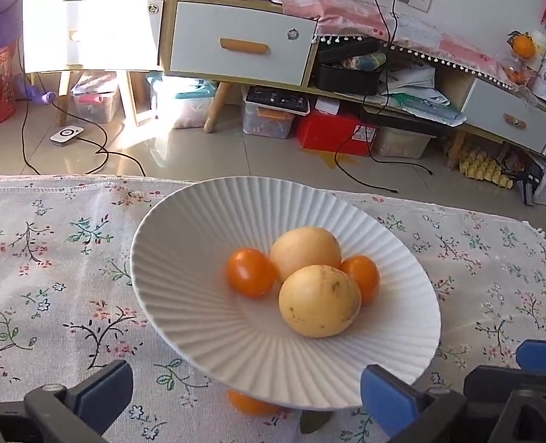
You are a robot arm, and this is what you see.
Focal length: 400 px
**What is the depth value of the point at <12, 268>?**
About 24.5cm from the camera.

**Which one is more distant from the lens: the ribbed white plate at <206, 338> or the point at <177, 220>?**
The point at <177, 220> lies farther out.

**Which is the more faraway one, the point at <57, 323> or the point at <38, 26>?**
The point at <38, 26>, it's more distant.

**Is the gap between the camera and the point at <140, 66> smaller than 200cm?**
Yes

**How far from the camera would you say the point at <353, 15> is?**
It's 96.6cm away.

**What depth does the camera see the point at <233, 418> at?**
20.7cm.

